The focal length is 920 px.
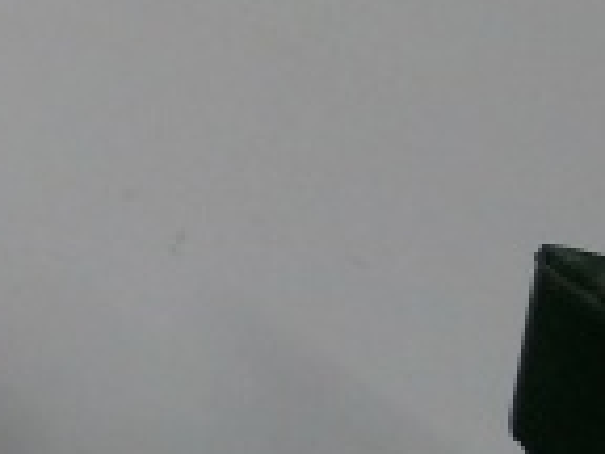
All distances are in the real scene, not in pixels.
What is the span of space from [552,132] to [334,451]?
113 mm

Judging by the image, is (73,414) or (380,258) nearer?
(73,414)

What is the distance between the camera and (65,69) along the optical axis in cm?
19.3

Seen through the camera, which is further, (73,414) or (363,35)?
(363,35)

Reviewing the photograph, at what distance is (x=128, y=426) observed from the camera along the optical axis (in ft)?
0.476

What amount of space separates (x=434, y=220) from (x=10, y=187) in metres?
0.089

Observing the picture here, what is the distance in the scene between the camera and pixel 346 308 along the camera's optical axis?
177 millimetres

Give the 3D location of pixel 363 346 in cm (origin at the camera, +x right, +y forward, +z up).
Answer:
(1.1, 17.2, -2.2)

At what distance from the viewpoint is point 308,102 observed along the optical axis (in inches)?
8.33

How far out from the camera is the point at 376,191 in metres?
0.201

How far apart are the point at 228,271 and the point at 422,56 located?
3.62 inches

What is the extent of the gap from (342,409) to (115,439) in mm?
41

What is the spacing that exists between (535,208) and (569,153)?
24 millimetres

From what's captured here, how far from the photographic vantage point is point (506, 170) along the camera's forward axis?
220 mm

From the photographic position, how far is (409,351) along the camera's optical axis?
176 mm

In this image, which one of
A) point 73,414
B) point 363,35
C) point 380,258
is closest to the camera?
point 73,414

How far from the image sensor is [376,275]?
0.185 m

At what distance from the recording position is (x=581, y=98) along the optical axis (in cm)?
24.8

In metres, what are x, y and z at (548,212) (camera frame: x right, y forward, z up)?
(0.053, 0.214, 0.003)

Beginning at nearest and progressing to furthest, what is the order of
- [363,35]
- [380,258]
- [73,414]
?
1. [73,414]
2. [380,258]
3. [363,35]

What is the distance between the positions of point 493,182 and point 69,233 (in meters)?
0.099

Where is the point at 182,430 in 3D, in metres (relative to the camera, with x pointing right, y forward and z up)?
(-0.020, 0.148, -0.034)
